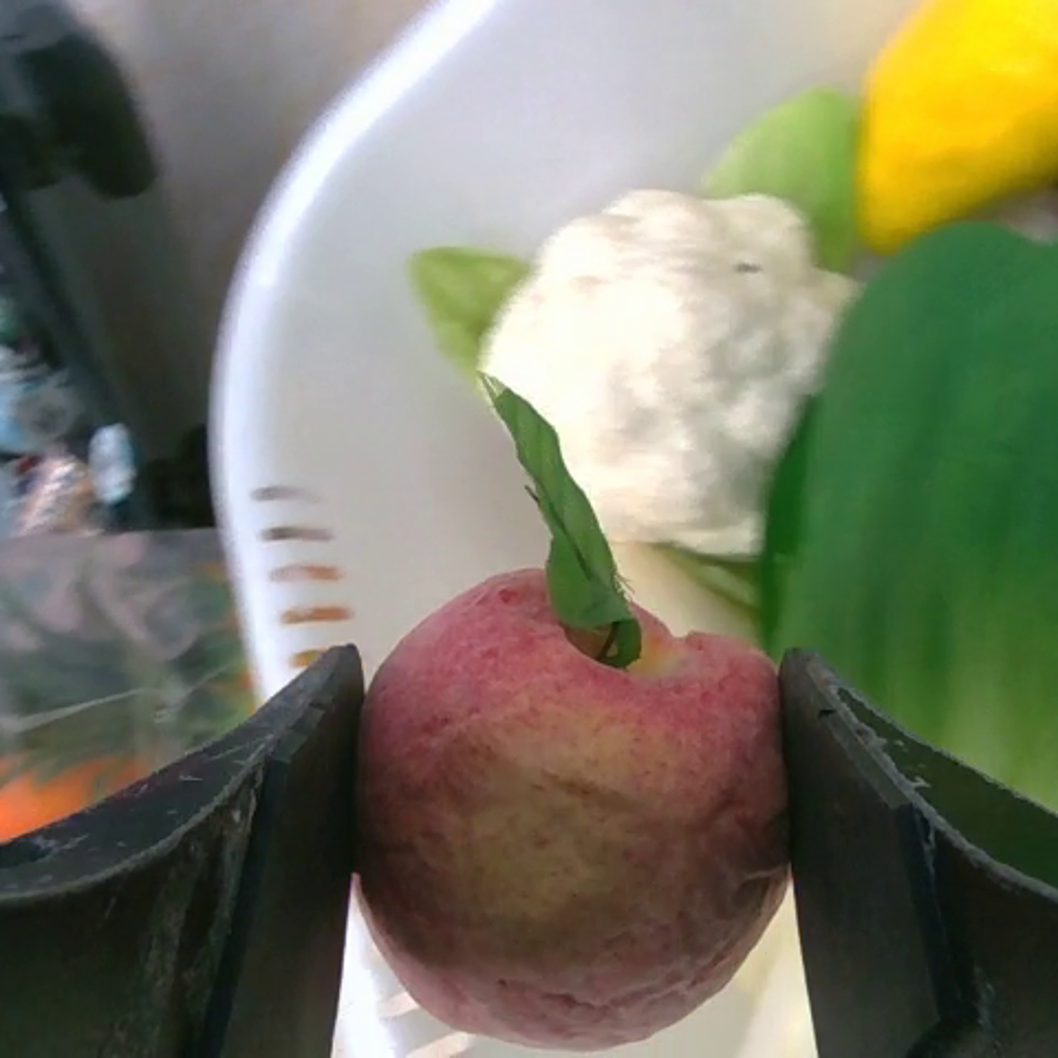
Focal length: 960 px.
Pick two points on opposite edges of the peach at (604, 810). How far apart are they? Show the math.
Actual span ≈ 5.5 cm
Edges: (360, 810), (785, 810)
Span in pixels = 785 - 360 = 425 px
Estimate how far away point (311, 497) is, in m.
0.256
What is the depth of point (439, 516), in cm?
28.5
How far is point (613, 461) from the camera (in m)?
0.262
